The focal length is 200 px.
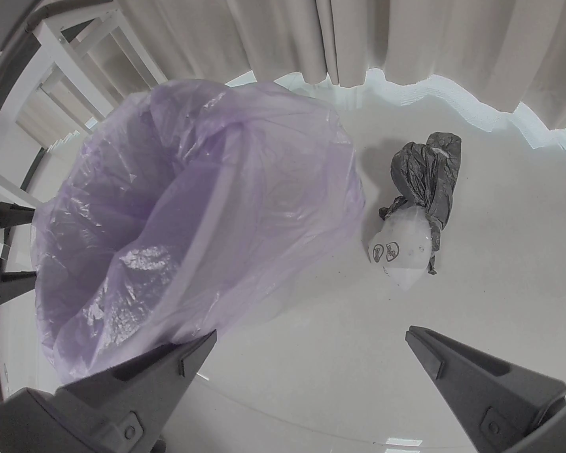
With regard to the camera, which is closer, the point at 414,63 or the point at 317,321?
the point at 317,321

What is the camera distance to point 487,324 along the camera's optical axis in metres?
0.185

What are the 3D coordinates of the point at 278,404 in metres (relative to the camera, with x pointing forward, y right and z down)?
(0.228, -0.013, 0.246)

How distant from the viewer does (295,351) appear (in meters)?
0.256

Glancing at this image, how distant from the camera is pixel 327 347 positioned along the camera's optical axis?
247mm

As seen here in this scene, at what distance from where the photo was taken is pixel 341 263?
0.288m

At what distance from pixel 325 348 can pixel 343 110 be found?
1.543 feet

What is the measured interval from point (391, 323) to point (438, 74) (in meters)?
0.580

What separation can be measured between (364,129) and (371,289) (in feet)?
1.036

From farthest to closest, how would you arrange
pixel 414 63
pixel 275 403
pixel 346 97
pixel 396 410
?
pixel 346 97, pixel 414 63, pixel 275 403, pixel 396 410

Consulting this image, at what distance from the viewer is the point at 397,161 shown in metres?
0.219

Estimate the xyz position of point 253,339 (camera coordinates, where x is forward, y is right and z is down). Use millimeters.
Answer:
(279, -47, 165)

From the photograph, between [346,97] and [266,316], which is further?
[346,97]

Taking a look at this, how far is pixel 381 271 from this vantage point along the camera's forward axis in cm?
26.6

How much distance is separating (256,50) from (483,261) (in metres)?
0.632

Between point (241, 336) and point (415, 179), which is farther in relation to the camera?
point (241, 336)

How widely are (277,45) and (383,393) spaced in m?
0.716

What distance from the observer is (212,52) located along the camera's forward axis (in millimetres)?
468

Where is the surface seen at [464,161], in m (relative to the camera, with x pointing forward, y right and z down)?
(0.291, 0.343, -0.128)

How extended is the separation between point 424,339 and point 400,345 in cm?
20.6

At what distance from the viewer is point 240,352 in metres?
0.275

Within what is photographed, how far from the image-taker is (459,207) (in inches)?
10.39

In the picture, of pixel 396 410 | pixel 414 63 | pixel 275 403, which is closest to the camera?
pixel 396 410
